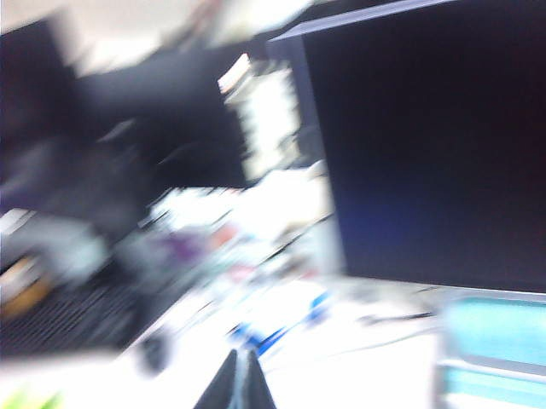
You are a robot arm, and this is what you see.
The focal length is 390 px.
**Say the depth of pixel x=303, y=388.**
588 millimeters or so.

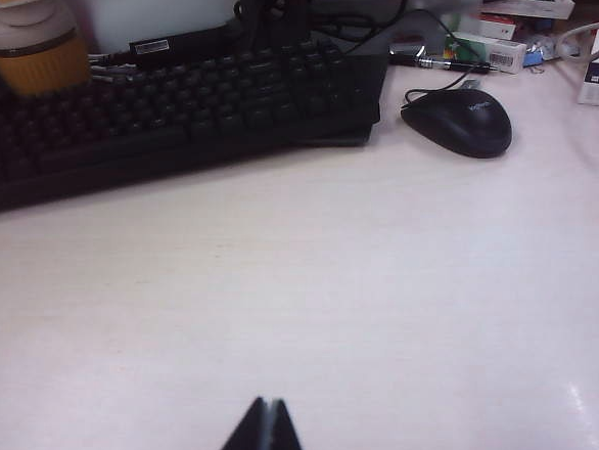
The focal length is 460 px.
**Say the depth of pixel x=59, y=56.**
453 millimeters or so.

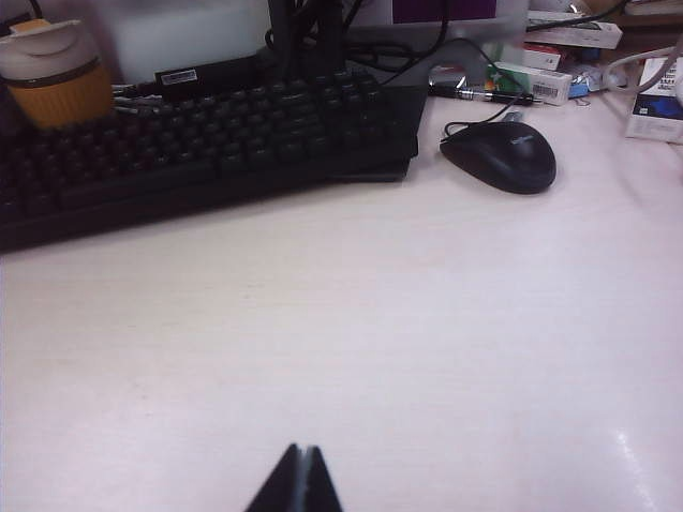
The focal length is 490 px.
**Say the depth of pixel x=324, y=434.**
233 millimeters or so.

